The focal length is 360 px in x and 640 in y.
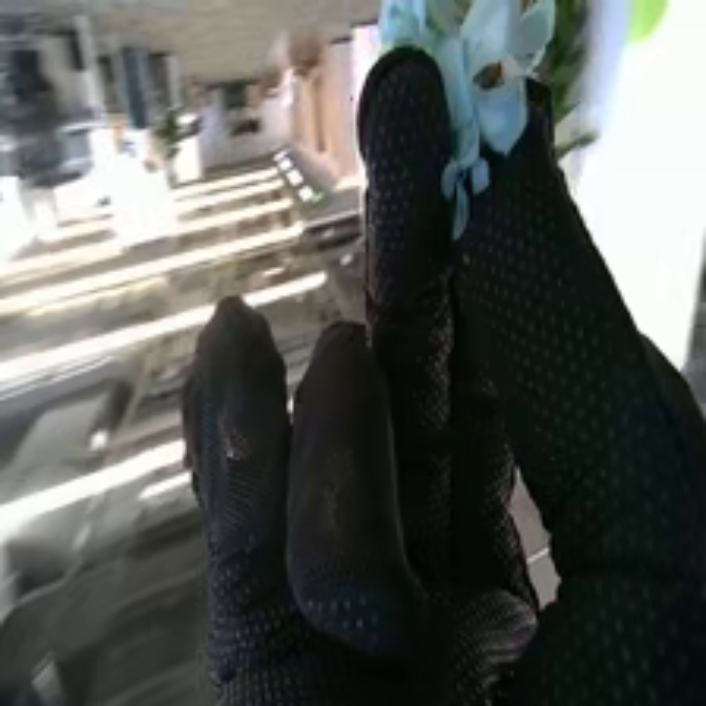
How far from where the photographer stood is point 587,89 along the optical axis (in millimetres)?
2089

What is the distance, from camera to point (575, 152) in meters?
2.228

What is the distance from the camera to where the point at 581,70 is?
2092 millimetres

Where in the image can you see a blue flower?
(499, 70)
